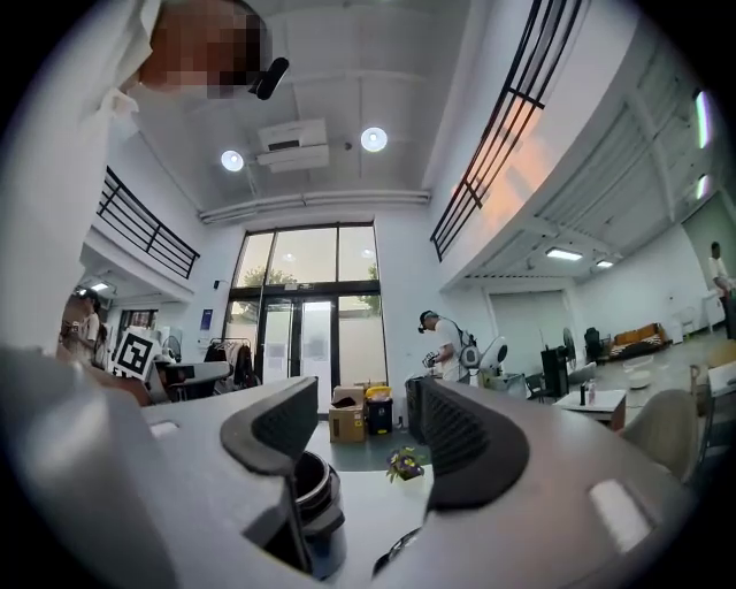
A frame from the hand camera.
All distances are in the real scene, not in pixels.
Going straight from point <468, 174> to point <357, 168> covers 293 centimetres.
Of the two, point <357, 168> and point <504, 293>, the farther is point <357, 168>.
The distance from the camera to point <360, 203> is 400 centimetres.
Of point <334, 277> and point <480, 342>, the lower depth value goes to point <480, 342>.
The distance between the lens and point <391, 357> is 289 centimetres.
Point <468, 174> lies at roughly 213 centimetres from the camera.
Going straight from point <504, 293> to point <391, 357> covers 292 centimetres.
